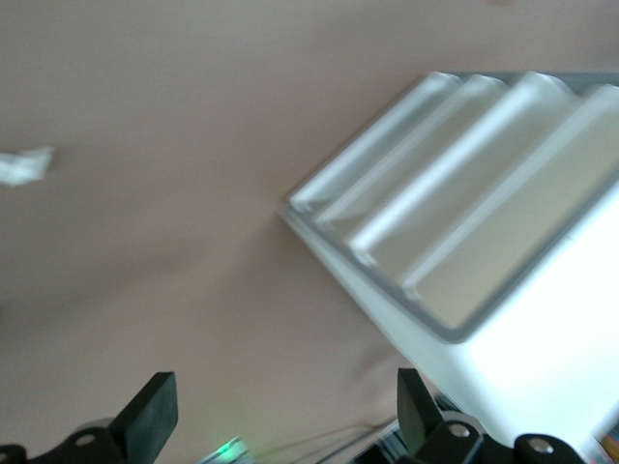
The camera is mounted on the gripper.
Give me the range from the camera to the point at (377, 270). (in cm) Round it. 32 centimeters
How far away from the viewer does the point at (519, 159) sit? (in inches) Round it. 13 inches
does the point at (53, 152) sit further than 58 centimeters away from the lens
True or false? false
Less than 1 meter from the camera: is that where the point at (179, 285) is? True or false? true
